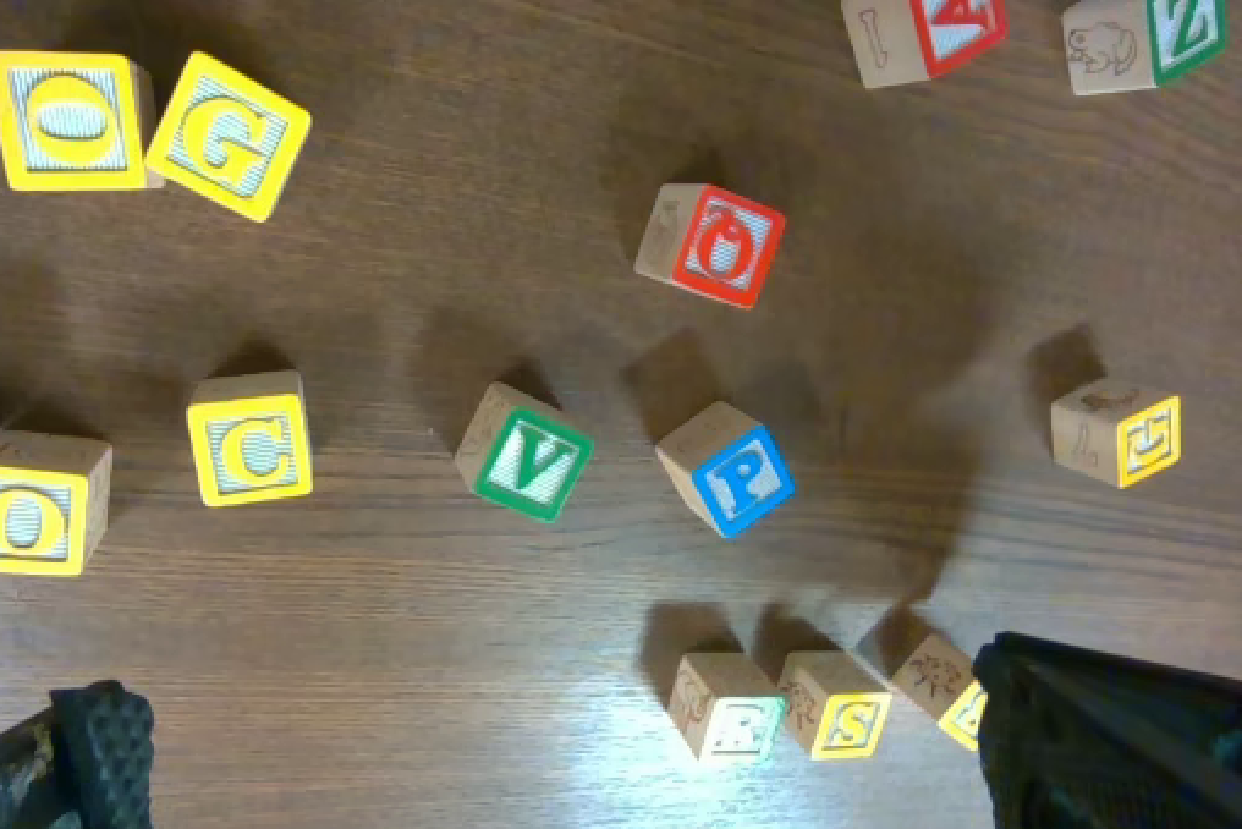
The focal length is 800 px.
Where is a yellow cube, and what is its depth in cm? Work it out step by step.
Pixel: (233, 130)
Endpoints: (201, 195), (256, 83)
Size in the image = √((256 − 201)² + (195 − 83)²) = 125 px
Real size ≈ 3.1 cm
Depth = focal length × real size / size in the image = 800 × 3.1 / 125 = 19.8 cm
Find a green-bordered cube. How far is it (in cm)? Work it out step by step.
Pixel: (521, 456)
Endpoints: (468, 428), (575, 481)
Size in the image = √((575 − 468)² + (481 − 428)²) = 119 px
Real size ≈ 3.9 cm
Depth = focal length × real size / size in the image = 800 × 3.9 / 119 = 26.2 cm
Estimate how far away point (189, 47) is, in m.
0.213
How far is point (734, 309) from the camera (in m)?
0.279
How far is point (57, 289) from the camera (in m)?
0.222
